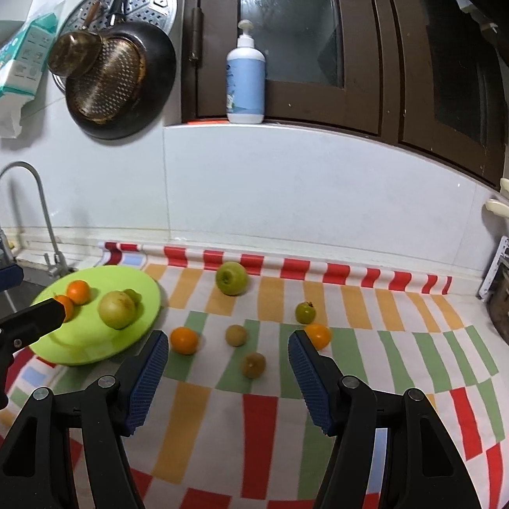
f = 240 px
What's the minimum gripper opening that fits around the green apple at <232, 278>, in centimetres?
To grasp the green apple at <232, 278>, the gripper must open about 4.8 centimetres.

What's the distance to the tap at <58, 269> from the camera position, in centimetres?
Seen from the camera, the tap at <58, 269> lies at a depth of 39.0 centimetres.

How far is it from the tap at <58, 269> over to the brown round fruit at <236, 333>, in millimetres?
A straight line from the tap at <58, 269> to the brown round fruit at <236, 333> would be 369 millimetres long.

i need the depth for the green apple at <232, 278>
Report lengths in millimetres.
From the lens, the green apple at <232, 278> is about 344 millimetres away.

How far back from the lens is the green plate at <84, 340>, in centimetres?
In this image, the depth of the green plate at <84, 340> is roughly 26.5 centimetres.

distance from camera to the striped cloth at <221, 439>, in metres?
Looking through the camera, the striped cloth at <221, 439> is about 0.181 metres away.

